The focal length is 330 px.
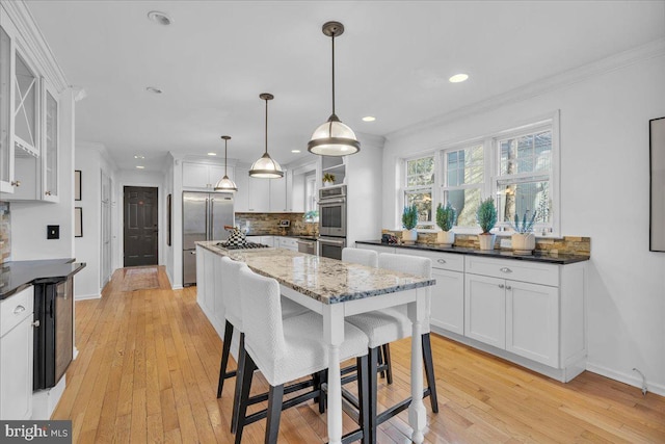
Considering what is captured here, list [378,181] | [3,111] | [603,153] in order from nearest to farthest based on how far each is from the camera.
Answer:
[3,111], [603,153], [378,181]

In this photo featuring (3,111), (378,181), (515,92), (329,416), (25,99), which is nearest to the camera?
(329,416)

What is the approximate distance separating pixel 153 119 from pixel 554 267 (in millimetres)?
4431

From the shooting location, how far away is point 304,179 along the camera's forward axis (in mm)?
6918

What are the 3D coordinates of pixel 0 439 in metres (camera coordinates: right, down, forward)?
(-1.56, 1.02, 1.53)

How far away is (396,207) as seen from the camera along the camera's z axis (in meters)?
4.66

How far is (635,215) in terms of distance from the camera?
8.04ft

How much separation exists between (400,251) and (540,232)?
1.42 metres

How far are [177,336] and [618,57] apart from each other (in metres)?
4.66

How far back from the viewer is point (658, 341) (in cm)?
235

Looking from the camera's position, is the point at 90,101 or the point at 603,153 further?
the point at 90,101

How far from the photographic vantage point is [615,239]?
101 inches

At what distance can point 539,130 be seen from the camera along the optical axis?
3.16 meters

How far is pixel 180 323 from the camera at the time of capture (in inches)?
153

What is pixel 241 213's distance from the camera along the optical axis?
729 centimetres

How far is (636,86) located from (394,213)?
2.76 m

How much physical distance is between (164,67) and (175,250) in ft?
13.0

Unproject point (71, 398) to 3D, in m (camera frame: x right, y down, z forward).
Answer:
(-1.82, 1.23, 2.28)

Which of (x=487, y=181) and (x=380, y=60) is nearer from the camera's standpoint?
(x=380, y=60)

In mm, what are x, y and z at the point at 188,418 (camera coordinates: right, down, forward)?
(-903, 1233, 2053)

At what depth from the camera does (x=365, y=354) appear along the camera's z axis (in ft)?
5.41

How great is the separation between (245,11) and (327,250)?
3.48m

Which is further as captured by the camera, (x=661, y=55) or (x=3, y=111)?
(x=661, y=55)
